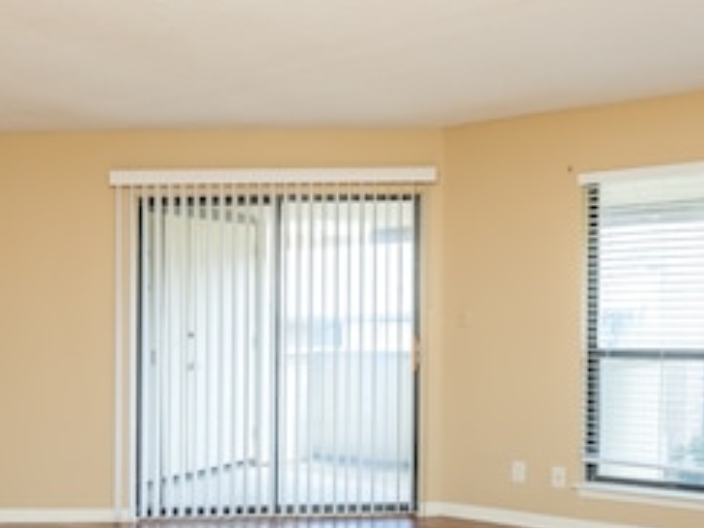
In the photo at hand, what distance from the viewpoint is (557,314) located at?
5126 mm

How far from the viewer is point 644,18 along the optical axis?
3.60 m

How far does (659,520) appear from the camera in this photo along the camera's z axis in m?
4.72

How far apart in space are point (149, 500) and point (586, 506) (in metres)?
2.79

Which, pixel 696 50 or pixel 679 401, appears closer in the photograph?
pixel 696 50

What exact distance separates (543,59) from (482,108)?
0.98 meters

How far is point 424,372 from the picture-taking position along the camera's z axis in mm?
5511

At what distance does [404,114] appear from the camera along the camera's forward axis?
5234mm

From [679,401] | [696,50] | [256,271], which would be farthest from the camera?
[256,271]

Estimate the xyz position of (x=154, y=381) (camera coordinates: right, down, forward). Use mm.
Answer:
(-1285, 784, 5560)

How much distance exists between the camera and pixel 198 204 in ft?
18.5

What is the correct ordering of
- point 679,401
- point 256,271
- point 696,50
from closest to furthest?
1. point 696,50
2. point 679,401
3. point 256,271

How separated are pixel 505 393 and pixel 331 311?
1223 mm

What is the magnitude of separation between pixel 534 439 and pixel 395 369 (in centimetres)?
99

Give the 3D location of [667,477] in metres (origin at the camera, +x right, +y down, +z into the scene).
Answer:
(1.80, 1.22, 4.75)

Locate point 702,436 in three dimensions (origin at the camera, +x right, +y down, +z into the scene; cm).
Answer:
(195, 97, 465)

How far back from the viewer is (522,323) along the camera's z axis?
207 inches

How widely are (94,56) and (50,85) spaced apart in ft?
2.03

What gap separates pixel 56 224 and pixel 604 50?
11.6 feet

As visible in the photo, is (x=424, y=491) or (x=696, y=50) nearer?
(x=696, y=50)

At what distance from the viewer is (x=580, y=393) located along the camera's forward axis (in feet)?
16.4

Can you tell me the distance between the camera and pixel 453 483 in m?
5.45

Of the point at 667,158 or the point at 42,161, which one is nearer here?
the point at 667,158
